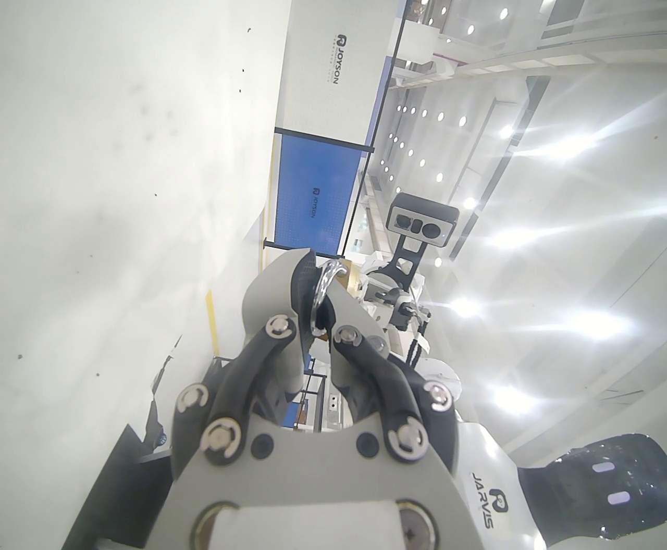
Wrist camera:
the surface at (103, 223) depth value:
5.7 inches
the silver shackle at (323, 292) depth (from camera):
4.6 inches
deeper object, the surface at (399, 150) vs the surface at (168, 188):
the surface at (399, 150)
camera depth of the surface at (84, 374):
6.1 inches
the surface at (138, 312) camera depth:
8.0 inches
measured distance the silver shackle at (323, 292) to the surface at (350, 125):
109.5 inches
